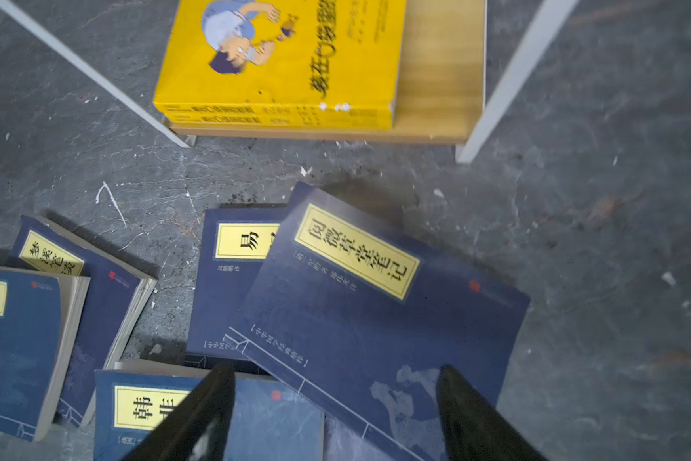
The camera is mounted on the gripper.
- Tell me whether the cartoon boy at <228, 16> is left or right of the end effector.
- I'd say left.
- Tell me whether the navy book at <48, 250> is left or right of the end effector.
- I'd say left.
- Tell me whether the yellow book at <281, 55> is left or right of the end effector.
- I'd say left.
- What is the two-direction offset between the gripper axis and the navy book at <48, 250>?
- Aligning the claw with the navy book at <48, 250> in the tool frame takes 29.5 centimeters to the left and 6.1 centimeters down.
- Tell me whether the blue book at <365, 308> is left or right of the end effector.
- I'd say right.
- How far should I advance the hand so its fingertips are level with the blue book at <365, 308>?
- It's 8.6 centimeters.
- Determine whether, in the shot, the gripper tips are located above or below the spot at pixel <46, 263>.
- In the shot, the gripper tips are below the spot at pixel <46, 263>.
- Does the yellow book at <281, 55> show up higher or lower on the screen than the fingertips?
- In the photo, the yellow book at <281, 55> appears higher than the fingertips.
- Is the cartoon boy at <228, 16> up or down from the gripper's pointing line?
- It's up in the gripper's frame.
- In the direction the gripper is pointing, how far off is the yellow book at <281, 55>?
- About 19.4 centimeters along the axis.
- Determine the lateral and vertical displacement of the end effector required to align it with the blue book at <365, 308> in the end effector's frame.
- Go 2.5 centimeters to the right and 5.2 centimeters down.
